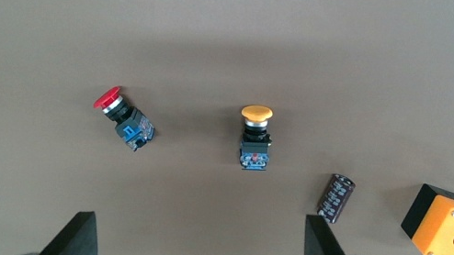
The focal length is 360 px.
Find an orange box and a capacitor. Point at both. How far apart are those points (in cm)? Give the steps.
Orange box: at (448, 227), depth ≈ 44.9 cm
Capacitor: at (334, 196), depth ≈ 47.9 cm
Gap in the image plane ≈ 13.9 cm
Depth gap = 47.9 - 44.9 = 3.0 cm
Distance = √(gap in the image plane² + depth gap²) = √(13.9² + 3.0²) = 14.2 cm
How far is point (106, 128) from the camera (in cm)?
47.1
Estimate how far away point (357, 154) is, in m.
0.488
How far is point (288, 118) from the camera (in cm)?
47.3
